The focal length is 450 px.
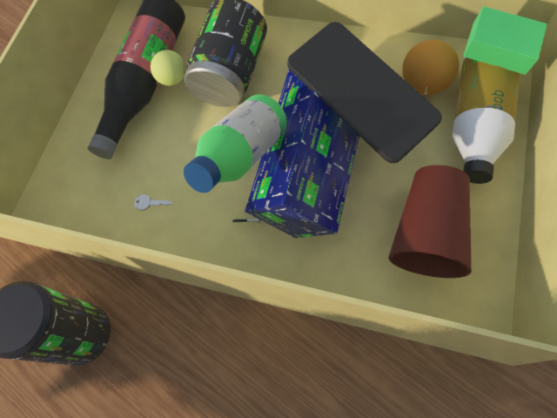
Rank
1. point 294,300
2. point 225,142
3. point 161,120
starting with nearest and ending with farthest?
point 225,142
point 294,300
point 161,120

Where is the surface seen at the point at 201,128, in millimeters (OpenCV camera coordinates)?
(-100, -104, 579)

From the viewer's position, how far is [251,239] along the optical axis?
51.4 cm

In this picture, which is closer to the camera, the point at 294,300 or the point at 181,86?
the point at 294,300

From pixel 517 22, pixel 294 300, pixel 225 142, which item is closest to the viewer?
pixel 225 142

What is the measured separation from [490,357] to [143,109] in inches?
19.85

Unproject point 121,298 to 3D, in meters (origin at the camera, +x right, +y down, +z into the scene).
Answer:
(-0.178, 0.101, 0.508)

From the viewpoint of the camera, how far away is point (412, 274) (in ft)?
1.57

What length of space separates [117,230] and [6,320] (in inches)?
6.81

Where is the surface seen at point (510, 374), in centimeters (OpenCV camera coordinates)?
(22.6, 16.1, 43.5)

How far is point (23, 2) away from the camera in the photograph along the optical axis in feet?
2.33

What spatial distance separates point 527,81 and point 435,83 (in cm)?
13.1

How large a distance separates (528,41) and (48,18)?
55.9 cm

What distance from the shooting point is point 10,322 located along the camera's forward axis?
0.38 m

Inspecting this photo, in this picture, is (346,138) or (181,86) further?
(181,86)

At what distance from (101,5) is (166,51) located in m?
0.18

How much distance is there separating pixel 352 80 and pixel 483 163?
16.2cm

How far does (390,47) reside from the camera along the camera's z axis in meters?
0.59

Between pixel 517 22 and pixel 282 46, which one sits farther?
pixel 282 46

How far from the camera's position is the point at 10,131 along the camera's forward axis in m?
0.53

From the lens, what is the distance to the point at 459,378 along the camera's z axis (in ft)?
1.44

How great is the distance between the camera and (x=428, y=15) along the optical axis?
567mm

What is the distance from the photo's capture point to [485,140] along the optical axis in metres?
0.47
